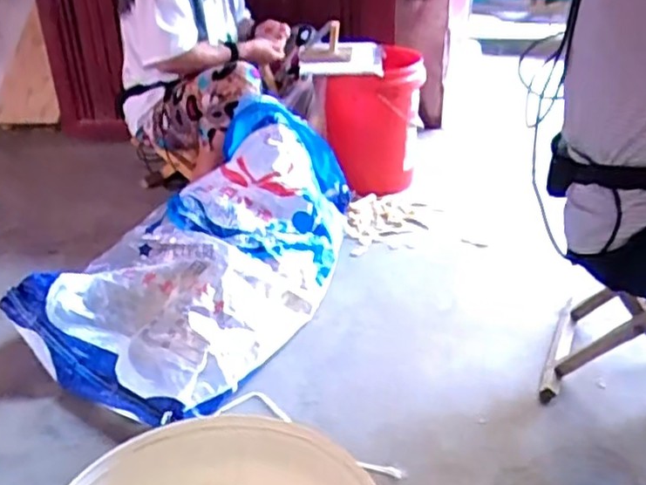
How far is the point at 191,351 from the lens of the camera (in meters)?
1.163

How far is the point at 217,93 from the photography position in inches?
63.97

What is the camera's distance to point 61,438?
1.114 meters

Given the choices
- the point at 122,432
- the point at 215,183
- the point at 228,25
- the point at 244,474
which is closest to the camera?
the point at 244,474

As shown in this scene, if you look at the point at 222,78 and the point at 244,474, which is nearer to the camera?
the point at 244,474

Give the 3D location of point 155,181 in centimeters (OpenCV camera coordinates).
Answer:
(-48.9, -17.7, 198.7)

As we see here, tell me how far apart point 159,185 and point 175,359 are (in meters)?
0.949

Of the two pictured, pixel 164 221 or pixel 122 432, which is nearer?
pixel 122 432

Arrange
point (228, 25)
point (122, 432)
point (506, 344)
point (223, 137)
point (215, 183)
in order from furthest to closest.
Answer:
point (228, 25)
point (223, 137)
point (215, 183)
point (506, 344)
point (122, 432)

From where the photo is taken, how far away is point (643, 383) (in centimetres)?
121.9

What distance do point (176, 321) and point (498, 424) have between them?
0.576 meters

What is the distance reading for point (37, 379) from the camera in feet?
4.180

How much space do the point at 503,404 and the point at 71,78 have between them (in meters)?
1.855

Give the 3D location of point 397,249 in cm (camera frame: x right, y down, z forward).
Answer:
(18.3, 1.6, 168.2)

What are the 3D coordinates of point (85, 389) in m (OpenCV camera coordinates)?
(-0.420, 0.259, 1.194)

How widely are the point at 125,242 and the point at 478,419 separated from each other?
0.774 metres

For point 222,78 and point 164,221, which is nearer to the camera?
point 164,221

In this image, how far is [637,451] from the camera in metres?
1.087

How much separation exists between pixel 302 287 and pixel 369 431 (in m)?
0.379

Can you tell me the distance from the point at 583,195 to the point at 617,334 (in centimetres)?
33.6

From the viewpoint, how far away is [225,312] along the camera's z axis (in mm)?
1243

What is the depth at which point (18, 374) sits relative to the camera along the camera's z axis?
1262mm

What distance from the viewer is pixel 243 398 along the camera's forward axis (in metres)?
1.178
